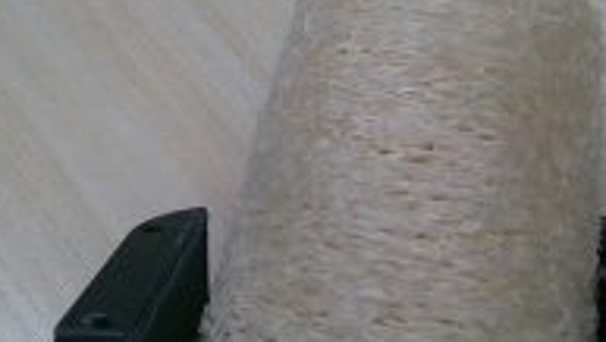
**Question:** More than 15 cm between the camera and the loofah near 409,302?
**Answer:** No.

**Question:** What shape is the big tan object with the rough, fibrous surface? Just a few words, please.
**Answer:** Roughly cylindrical, with rounded sides.

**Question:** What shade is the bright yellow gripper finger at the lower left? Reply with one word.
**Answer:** Black, not yellow.

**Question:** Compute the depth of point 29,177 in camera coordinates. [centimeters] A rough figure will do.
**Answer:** 14 cm.

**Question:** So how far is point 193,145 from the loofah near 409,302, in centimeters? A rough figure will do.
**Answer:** 8 cm.

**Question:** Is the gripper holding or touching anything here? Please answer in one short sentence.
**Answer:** A large beige, fibrous-looking object is between the dark gripper fingers, though it's not clear whether they are gripping it.

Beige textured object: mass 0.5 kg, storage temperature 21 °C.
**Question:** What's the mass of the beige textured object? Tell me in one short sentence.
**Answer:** The beige textured object has a mass of 0.5 kg.

